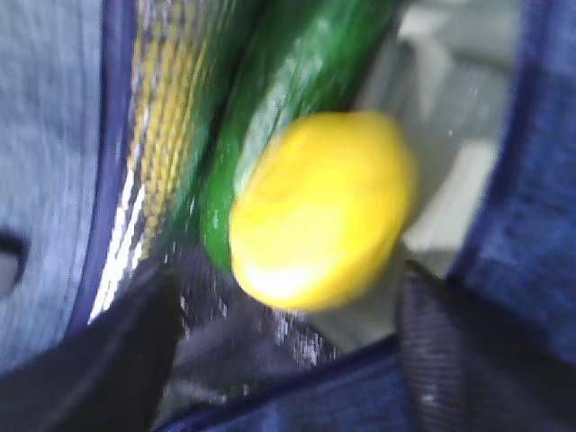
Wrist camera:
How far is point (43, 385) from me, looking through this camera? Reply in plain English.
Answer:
The range from the camera to point (43, 385) is 6.6 cm.
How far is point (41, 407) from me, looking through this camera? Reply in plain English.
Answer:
The range from the camera to point (41, 407) is 6.0 cm.
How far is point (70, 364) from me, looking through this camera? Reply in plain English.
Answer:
The range from the camera to point (70, 364) is 7.3 cm.
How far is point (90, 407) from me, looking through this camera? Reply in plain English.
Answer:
The range from the camera to point (90, 407) is 6.0 cm.
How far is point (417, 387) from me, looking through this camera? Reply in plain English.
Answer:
The range from the camera to point (417, 387) is 8.7 cm.
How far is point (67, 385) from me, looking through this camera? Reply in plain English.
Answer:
The range from the camera to point (67, 385) is 6.6 cm.
